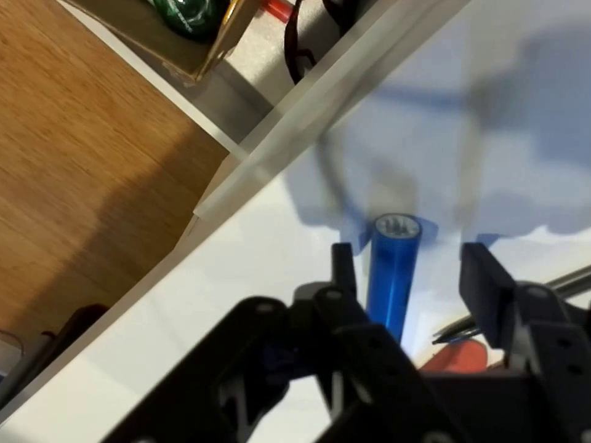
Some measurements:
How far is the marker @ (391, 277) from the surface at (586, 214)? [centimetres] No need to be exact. 8 cm
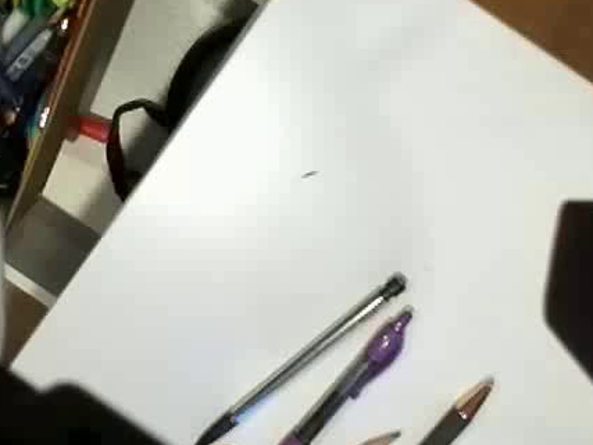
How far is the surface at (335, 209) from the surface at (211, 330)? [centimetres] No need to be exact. 9 cm
